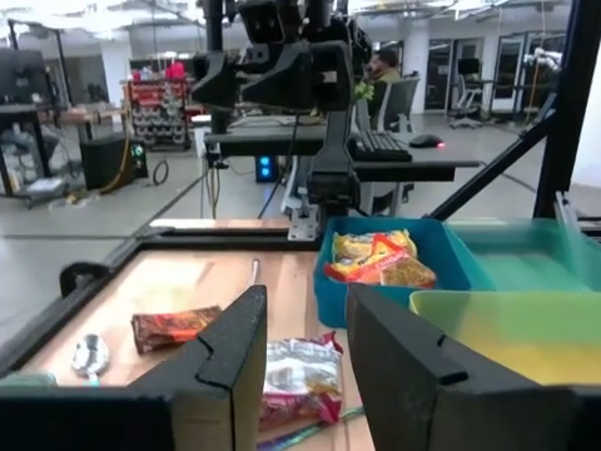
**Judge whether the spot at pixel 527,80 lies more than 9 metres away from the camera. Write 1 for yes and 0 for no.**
0

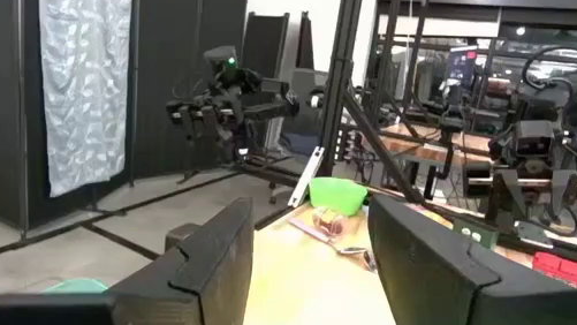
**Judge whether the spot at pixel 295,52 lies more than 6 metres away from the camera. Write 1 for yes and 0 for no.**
0

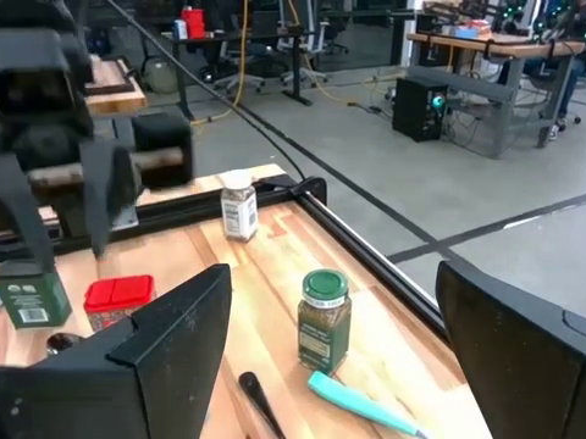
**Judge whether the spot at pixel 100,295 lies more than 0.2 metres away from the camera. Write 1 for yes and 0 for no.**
1

